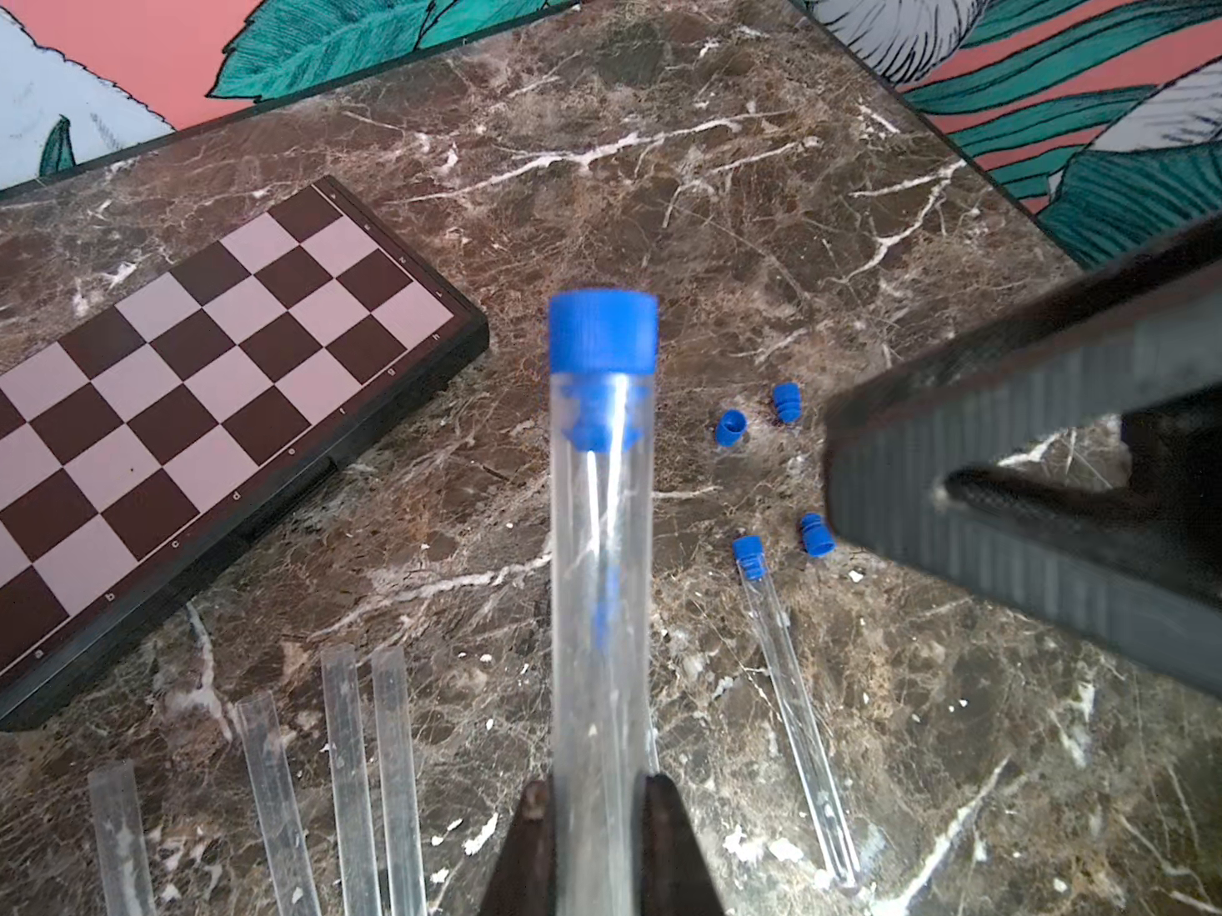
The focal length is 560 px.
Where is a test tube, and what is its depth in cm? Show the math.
Location: (603, 324)
Edges: (553, 645), (648, 645)
Size in the image = 648 − 553 = 95 px
Real size ≈ 1.4 cm
Distance from the camera = focal length × real size / size in the image = 560 × 1.4 / 95 = 8.3 cm
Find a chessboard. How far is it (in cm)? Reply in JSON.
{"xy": [47, 512], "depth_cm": 26.0}
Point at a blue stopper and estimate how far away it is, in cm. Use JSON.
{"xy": [730, 428], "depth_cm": 33.8}
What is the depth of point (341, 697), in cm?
26.7
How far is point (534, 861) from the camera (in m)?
0.073
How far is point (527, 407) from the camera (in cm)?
33.9
